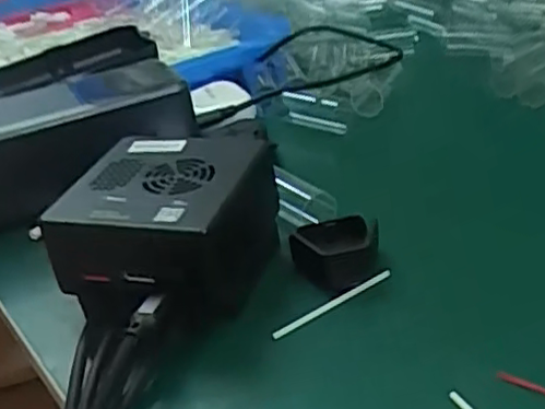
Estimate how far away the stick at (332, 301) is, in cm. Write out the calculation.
Edge pixels: (272, 338), (391, 271)
Physical size ≈ 5.6 cm
Size in pixels = √((391 − 272)² + (338 − 271)²) = 137 px
Focal length ≈ 710 px
Depth = focal length × physical size ÷ size in pixels = 710 × 5.6 ÷ 137 = 29.0 cm
